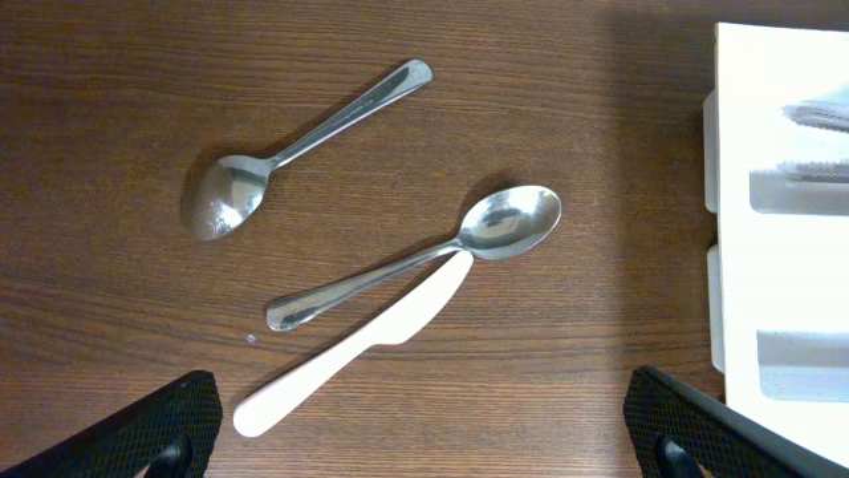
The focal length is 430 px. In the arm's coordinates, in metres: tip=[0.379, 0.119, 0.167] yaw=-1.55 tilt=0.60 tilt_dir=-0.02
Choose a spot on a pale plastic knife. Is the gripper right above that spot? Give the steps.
Pale plastic knife: pixel (390, 329)
Spot straight below the gripper: (416, 333)
Offset right in the image ~ -0.016 m
Offset up in the image ~ 0.002 m
Image right, in the arm's axes = (cos(yaw), sin(yaw)) = (cos(-1.55), sin(-1.55)) = (0.021, -1.000)
Image up, in the arm's axes = (-sin(yaw), cos(yaw)) = (1.000, 0.021)
Move = offset right * image right + offset up * image up = -0.016 * (0.021, -1.000) + 0.002 * (1.000, 0.021) = (0.002, 0.016) m
New position = tip + move = (0.379, 0.119) + (0.002, 0.016) = (0.381, 0.135) m
Length of the move = sqrt(0.002**2 + 0.016**2) = 0.016 m
Lined up (within 0.02 m)? 0.016 < 0.02, so yes
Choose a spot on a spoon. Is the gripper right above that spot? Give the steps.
Spoon: pixel (514, 217)
Spot straight below the gripper: (416, 333)
Offset right in the image ~ 0.063 m
Offset up in the image ~ 0.075 m
Image right, in the arm's axes = (cos(yaw), sin(yaw)) = (cos(-1.55), sin(-1.55)) = (0.021, -1.000)
Image up, in the arm's axes = (-sin(yaw), cos(yaw)) = (1.000, 0.021)
Move = offset right * image right + offset up * image up = 0.063 * (0.021, -1.000) + 0.075 * (1.000, 0.021) = (0.076, -0.061) m
New position = tip + move = (0.379, 0.119) + (0.076, -0.061) = (0.455, 0.058) m
Length of the move = sqrt(0.076**2 + (-0.061)**2) = 0.097 m
Lined up (within 0.02 m)? 0.097 >= 0.02, so no
